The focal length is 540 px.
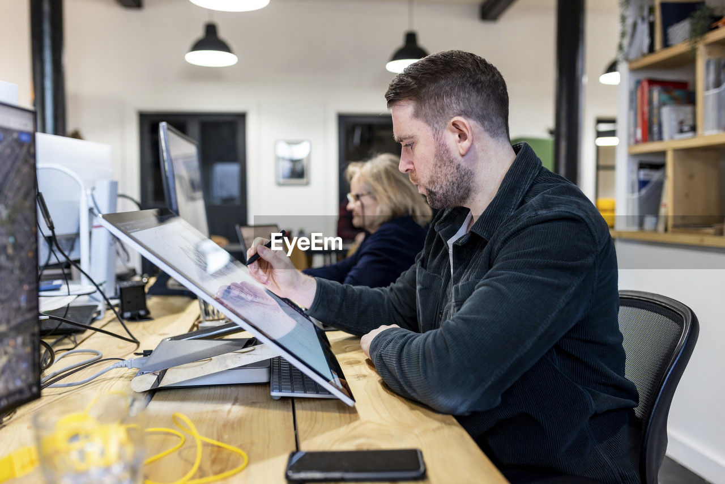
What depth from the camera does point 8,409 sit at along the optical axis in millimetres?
536

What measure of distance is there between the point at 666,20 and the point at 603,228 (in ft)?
6.04

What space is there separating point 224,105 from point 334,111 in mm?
1139

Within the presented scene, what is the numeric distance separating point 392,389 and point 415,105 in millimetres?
517

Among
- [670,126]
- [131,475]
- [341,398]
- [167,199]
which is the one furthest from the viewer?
[670,126]

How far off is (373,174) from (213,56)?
285cm

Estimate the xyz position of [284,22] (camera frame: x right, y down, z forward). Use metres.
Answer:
(-0.81, -2.29, 5.61)

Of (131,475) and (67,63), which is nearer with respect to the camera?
(131,475)

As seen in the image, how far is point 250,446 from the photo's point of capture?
26.3 inches

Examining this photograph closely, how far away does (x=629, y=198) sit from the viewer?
2.45 m

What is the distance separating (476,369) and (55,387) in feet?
2.28

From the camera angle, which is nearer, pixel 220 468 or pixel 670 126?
pixel 220 468

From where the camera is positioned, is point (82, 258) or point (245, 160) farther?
point (245, 160)

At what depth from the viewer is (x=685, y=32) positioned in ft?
6.89

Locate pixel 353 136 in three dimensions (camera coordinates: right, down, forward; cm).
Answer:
(-10, -114, 584)

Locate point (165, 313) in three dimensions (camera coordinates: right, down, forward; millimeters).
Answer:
(-593, 214, 1621)

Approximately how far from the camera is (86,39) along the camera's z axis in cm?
538

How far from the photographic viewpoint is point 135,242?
688mm

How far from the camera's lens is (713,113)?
6.59ft

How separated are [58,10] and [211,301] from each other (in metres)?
4.73

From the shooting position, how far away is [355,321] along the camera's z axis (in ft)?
3.91

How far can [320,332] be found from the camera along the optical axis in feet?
3.83

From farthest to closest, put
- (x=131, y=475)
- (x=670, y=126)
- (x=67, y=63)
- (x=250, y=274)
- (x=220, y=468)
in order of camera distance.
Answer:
(x=67, y=63) → (x=670, y=126) → (x=250, y=274) → (x=220, y=468) → (x=131, y=475)
